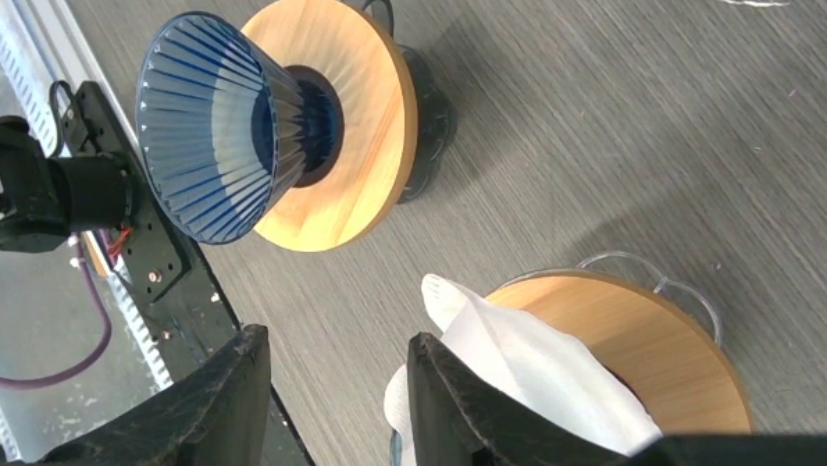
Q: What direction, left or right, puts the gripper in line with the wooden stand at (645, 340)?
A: Right
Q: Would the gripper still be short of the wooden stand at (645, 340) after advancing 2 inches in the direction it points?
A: No
